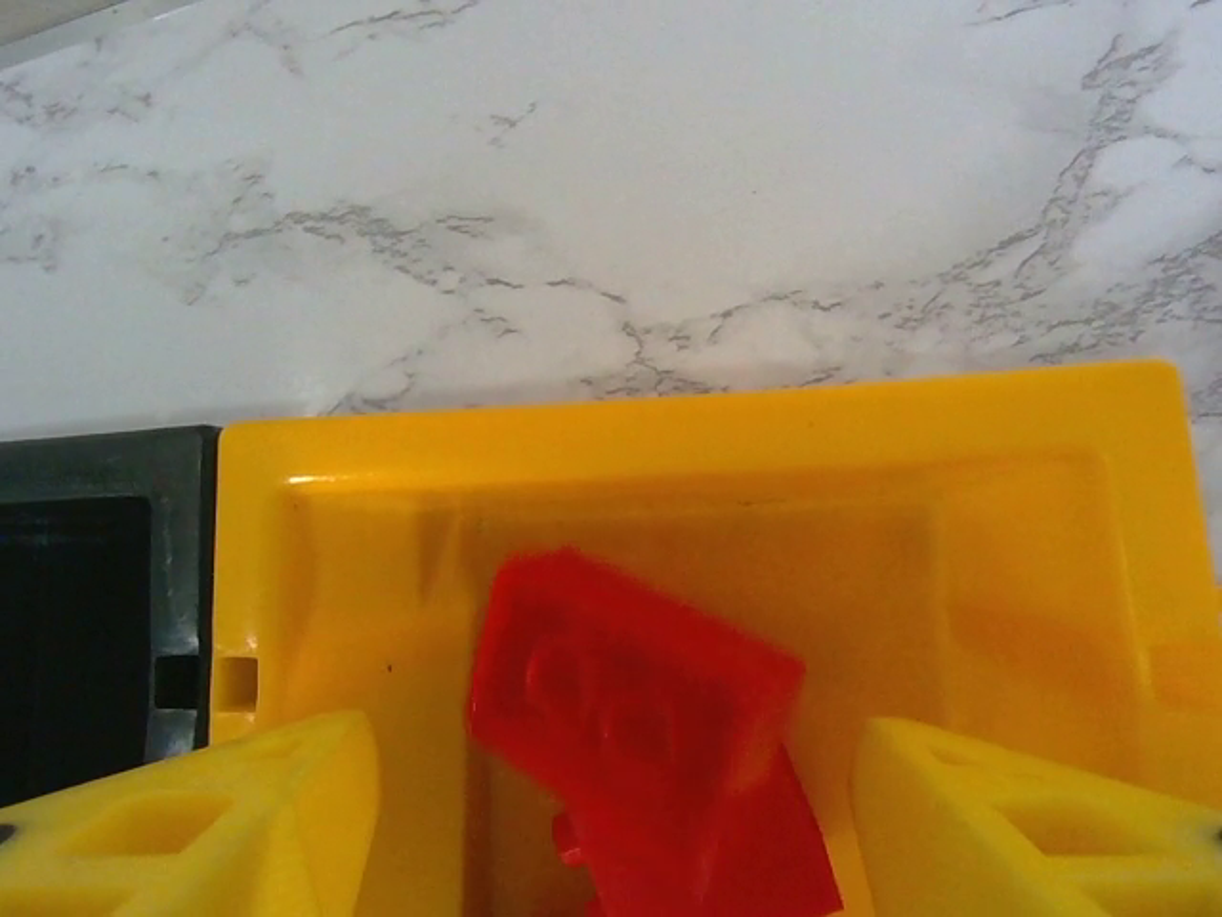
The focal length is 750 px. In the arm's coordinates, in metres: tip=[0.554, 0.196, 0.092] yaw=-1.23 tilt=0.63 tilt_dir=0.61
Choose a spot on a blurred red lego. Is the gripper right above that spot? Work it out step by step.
Blurred red lego: at (631, 698)
Where the gripper would land: (637, 732)
Gap right in the picture ≈ -0.001 m
Gap up in the picture ≈ 0.004 m
Picture right, in the arm's axes = (cos(yaw), sin(yaw)) = (cos(-1.23), sin(-1.23)) = (0.334, -0.942)
Picture up, in the arm's axes = (-sin(yaw), cos(yaw)) = (0.942, 0.334)
Move = gap right × picture right + gap up × picture up = -0.001 × (0.334, -0.942) + 0.004 × (0.942, 0.334) = (0.003, 0.002) m
Target = tip + move = (0.554, 0.196) + (0.003, 0.002) = (0.557, 0.198) m
Length of the move = √(0.003² + 0.002²) = 0.004 m
Lined up (within 0.02 m)? 0.004 < 0.02, so yes
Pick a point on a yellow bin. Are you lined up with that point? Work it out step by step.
Yellow bin: at (688, 459)
Where the gripper would land: (637, 732)
Gap right in the picture ≈ 0.010 m
Gap up in the picture ≈ 0.036 m
Picture right, in the arm's axes = (cos(yaw), sin(yaw)) = (cos(-1.23), sin(-1.23)) = (0.334, -0.942)
Picture up, in the arm's axes = (-sin(yaw), cos(yaw)) = (0.942, 0.334)
Move = gap right × picture right + gap up × picture up = 0.010 × (0.334, -0.942) + 0.036 × (0.942, 0.334) = (0.037, 0.003) m
Target = tip + move = (0.554, 0.196) + (0.037, 0.003) = (0.591, 0.199) m
Length of the move = √(0.037² + 0.003²) = 0.037 m
Lined up (within 0.02 m)? 0.037 ≥ 0.02, so no
